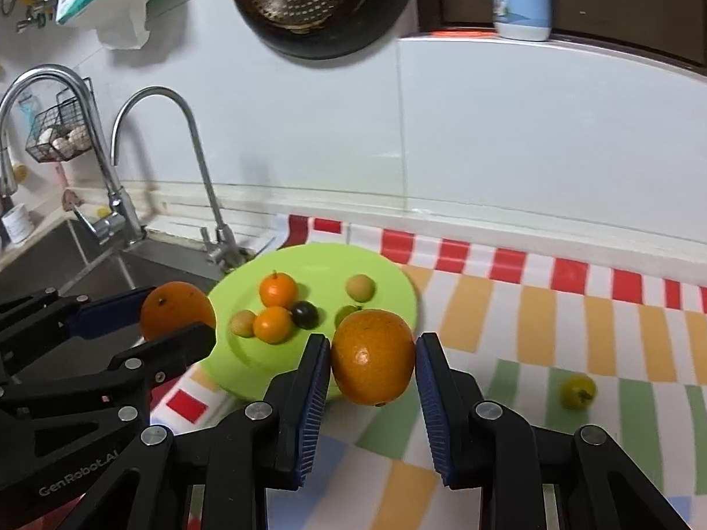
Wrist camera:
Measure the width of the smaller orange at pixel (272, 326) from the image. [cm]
About 3.7 centimeters.
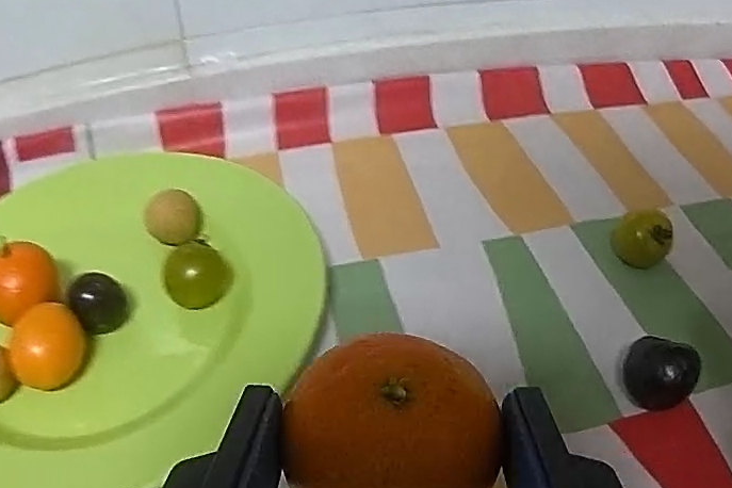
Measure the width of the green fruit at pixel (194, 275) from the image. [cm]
About 2.9 centimeters.
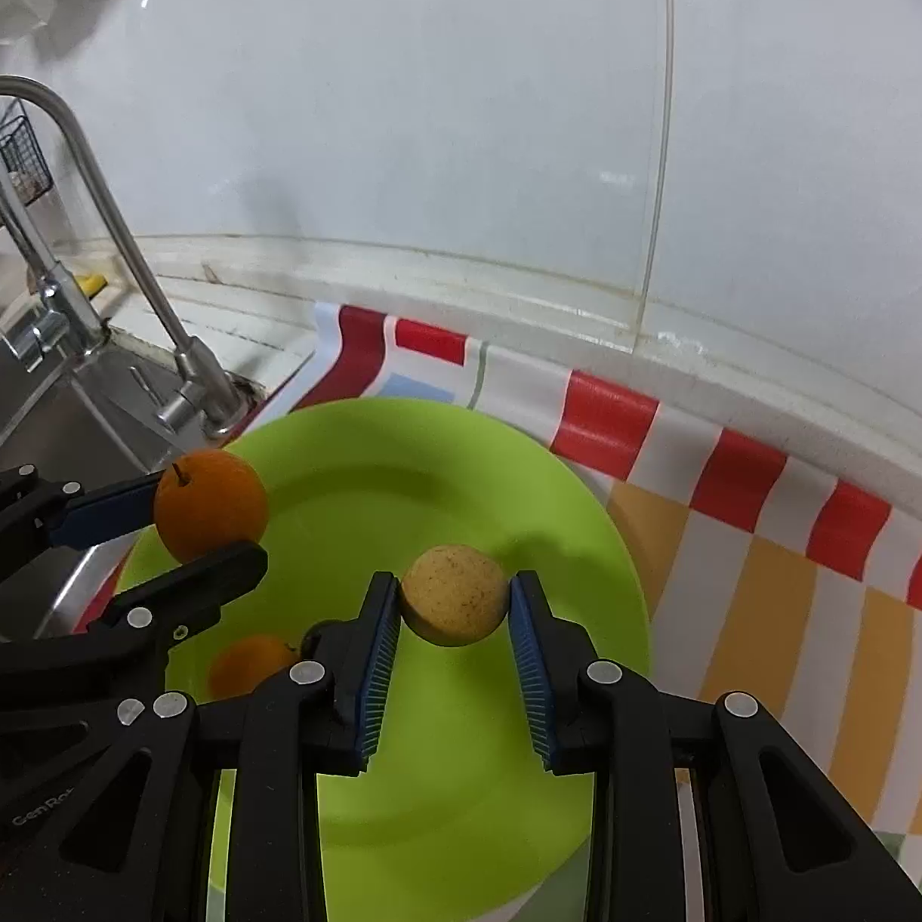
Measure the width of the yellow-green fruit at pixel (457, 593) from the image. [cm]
About 2.7 centimeters.
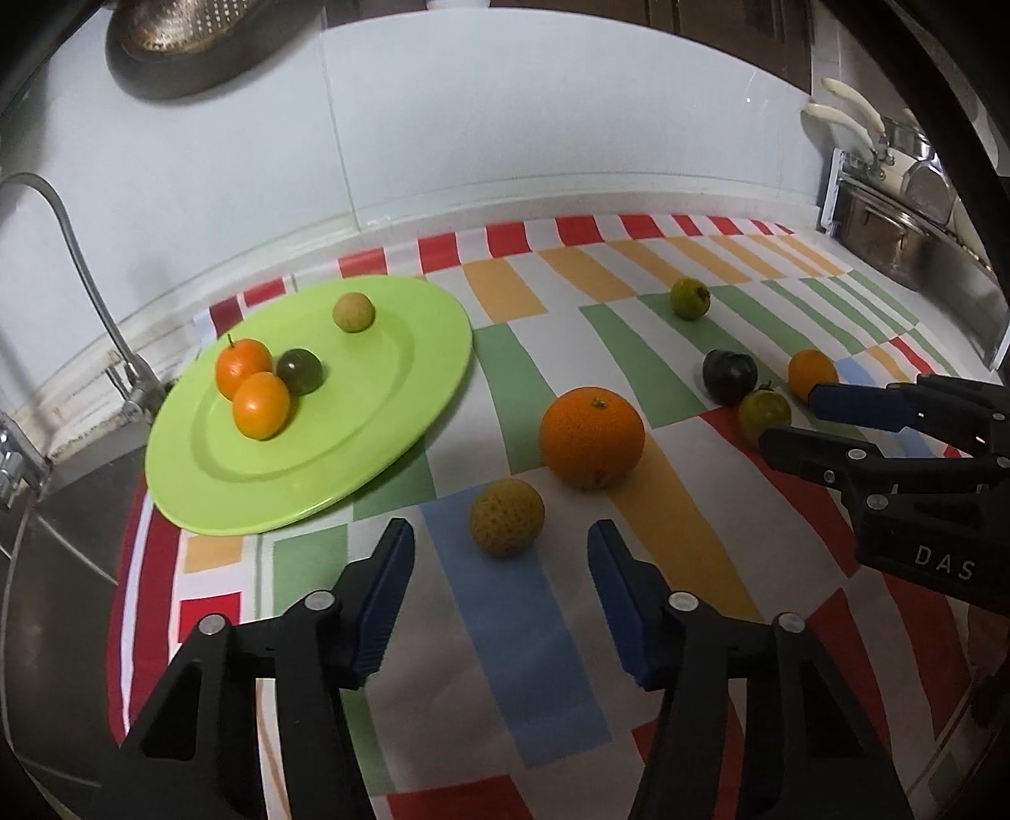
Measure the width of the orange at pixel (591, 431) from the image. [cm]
About 3.9 centimeters.
